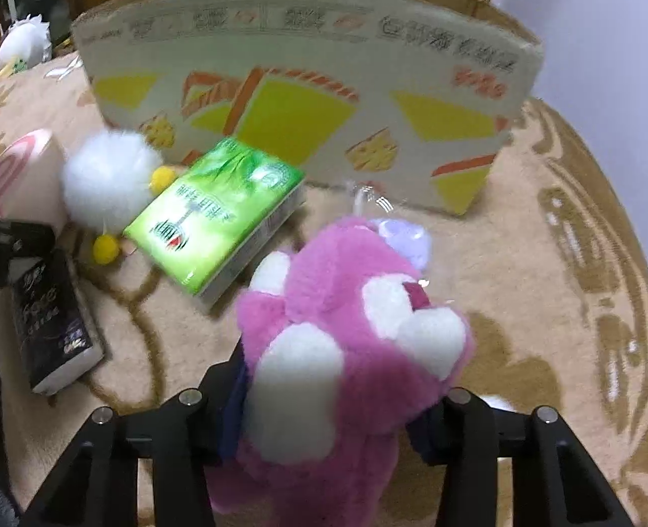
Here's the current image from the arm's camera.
Q1. Does the pink plush paw @ (351, 352) appear closer to the camera than the spot at (336, 127) in this picture? Reply YES or NO.
A1. YES.

Q2. How far away does the spot at (64, 313) sit from the point where this was shot? Measure in cm. No need to be exact.
A2. Around 11 centimetres.

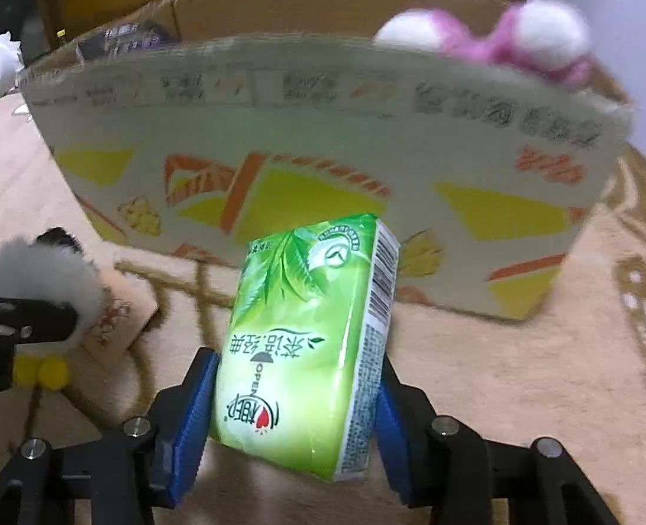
Q3. Does the small flat card @ (119, 308) appear closer to the camera than the green tissue pack @ (311, 345) in this picture? Reply YES or NO.
A3. NO.

Q4. How far away does the box @ (322, 154) sit from the point where this was shot? Measure in cm. No need to be exact.
A4. Around 11 centimetres.

